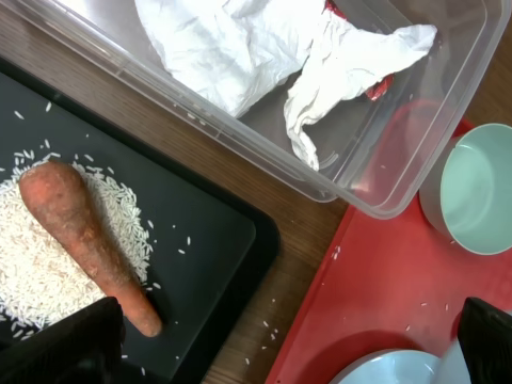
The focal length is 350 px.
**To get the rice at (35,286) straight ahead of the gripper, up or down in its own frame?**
down

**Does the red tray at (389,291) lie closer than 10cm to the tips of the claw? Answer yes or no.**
No.

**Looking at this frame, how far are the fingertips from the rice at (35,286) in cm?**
24.2

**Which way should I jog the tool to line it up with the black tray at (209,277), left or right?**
left

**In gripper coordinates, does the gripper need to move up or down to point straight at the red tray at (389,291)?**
down

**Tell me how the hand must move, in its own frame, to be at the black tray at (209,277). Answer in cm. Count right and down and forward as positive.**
-7.0, 11.8, 15.7

